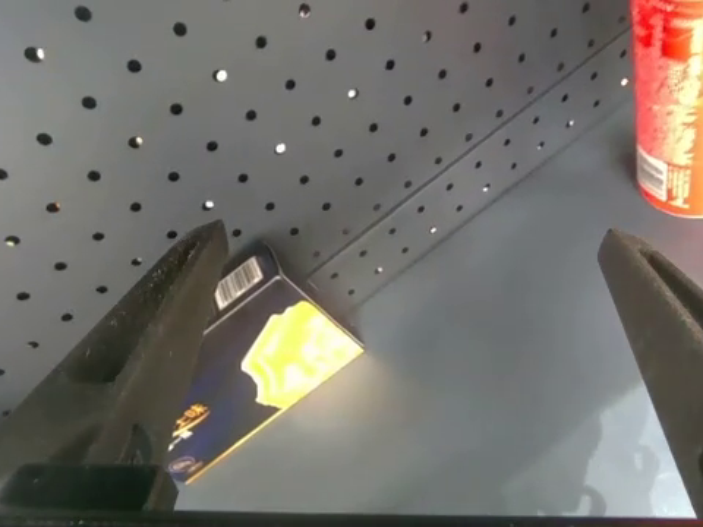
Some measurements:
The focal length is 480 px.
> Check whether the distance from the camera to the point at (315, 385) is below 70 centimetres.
Yes
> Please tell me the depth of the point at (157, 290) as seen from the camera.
Approx. 10.2 centimetres
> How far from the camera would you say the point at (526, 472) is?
Approx. 24.6 centimetres
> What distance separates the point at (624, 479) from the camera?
Approx. 22.4 centimetres
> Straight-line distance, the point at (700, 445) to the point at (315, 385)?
Approx. 27.8 centimetres
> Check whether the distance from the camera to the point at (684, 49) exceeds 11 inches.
No
